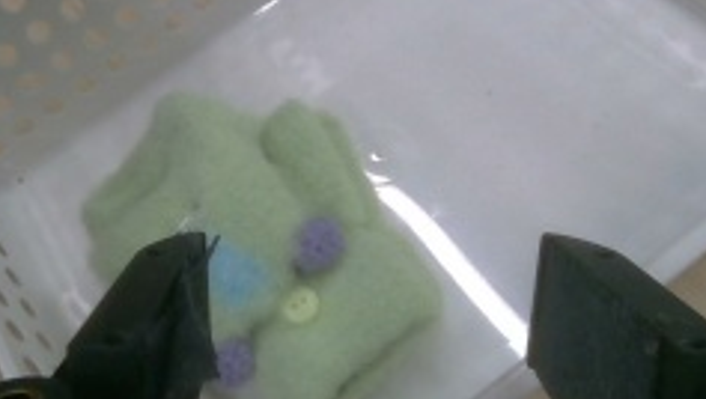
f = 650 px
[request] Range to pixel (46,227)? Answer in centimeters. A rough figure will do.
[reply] 26 cm
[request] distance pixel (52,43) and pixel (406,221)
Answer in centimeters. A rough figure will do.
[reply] 15 cm
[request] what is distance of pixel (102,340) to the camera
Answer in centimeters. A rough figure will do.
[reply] 7 cm
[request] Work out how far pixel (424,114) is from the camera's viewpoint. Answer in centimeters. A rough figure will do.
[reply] 25 cm
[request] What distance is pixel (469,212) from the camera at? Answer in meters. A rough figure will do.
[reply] 0.23 m
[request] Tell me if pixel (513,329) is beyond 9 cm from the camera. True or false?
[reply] true
